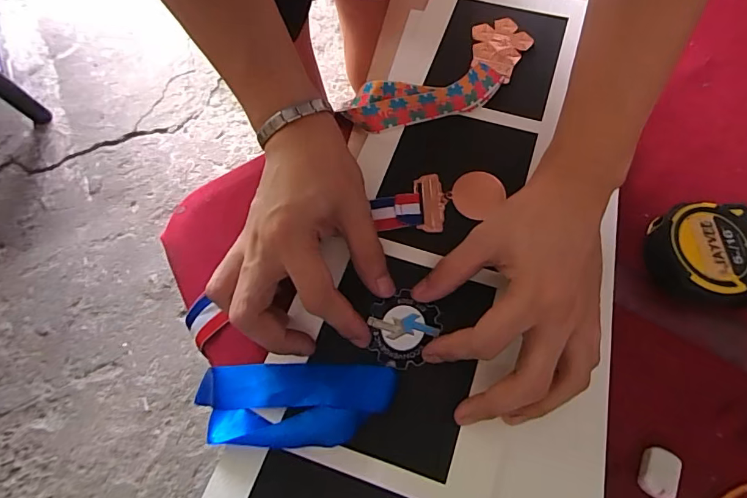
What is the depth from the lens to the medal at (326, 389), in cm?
27.7
